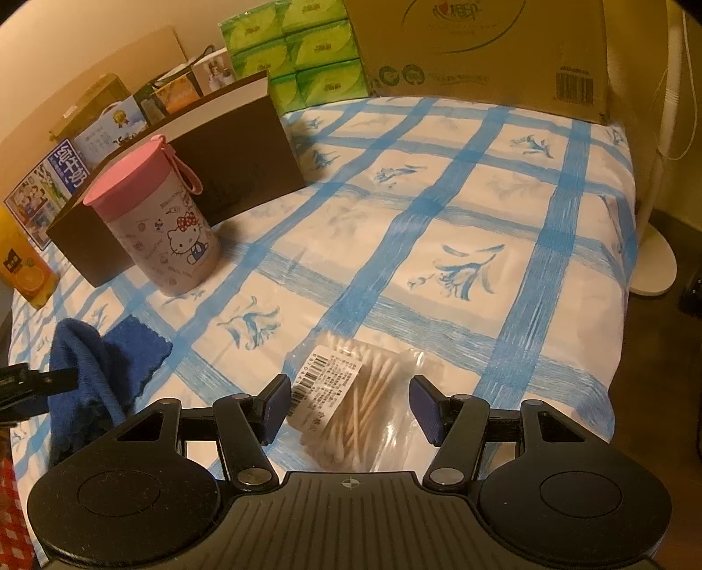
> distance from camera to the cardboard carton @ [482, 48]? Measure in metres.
~0.324 metres
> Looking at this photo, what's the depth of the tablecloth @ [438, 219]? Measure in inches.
~10.2 inches
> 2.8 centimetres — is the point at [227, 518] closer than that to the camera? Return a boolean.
false
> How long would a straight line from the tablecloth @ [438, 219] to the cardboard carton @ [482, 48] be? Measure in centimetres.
~31.0 centimetres
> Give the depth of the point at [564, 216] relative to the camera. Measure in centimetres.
~22.0 centimetres
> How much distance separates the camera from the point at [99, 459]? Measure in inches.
~2.0 inches
